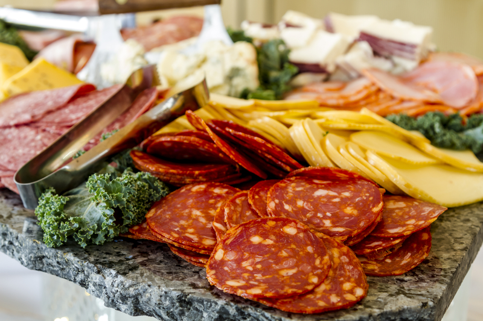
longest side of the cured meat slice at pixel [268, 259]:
7.1 cm
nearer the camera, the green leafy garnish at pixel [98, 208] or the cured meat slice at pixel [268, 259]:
the cured meat slice
